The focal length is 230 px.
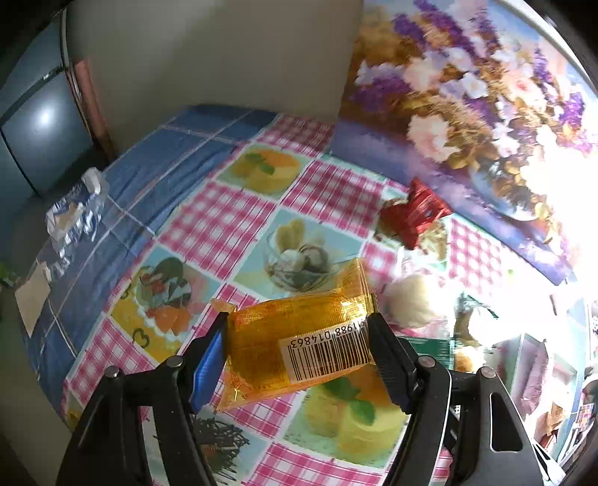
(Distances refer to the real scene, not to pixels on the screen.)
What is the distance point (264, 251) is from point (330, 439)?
0.717 ft

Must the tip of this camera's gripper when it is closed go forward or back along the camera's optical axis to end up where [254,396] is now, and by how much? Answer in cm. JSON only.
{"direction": "back", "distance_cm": 3.4}

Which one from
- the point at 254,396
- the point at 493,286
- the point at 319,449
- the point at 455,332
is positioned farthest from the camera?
the point at 493,286

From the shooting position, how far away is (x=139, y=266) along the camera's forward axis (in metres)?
0.249

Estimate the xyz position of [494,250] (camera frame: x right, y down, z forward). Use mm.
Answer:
(338, -10, 287)

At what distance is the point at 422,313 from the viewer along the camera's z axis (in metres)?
0.205

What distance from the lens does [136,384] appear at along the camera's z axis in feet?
0.195

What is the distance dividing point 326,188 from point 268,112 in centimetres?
28.9

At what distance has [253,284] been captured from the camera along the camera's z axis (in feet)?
0.809

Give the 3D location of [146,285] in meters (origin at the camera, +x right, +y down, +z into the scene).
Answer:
(-0.187, 0.036, 0.237)

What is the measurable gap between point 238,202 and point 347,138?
20.5cm

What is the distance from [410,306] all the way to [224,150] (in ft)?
1.258

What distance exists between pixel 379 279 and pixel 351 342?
0.554ft

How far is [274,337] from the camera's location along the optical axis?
9.9cm

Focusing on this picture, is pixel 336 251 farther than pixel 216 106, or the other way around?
pixel 216 106

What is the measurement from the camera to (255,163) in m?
0.351

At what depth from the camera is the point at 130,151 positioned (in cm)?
38.7

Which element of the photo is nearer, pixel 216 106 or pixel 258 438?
pixel 258 438

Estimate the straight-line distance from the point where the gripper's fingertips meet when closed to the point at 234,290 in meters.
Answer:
0.132

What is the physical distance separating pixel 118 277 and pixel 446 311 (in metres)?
0.404

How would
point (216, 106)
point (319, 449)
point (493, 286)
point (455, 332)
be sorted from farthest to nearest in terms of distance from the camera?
point (216, 106), point (493, 286), point (455, 332), point (319, 449)

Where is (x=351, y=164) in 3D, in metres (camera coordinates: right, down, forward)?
(0.092, -0.157, 0.362)

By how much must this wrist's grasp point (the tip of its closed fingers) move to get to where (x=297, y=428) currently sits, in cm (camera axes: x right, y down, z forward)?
(-0.1, 12.8, 4.2)

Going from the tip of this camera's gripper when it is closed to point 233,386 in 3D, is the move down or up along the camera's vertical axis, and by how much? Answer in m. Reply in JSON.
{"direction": "down", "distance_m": 0.029}

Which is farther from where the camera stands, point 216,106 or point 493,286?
point 216,106

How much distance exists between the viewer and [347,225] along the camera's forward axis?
0.956 feet

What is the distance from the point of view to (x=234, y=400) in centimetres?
10.0
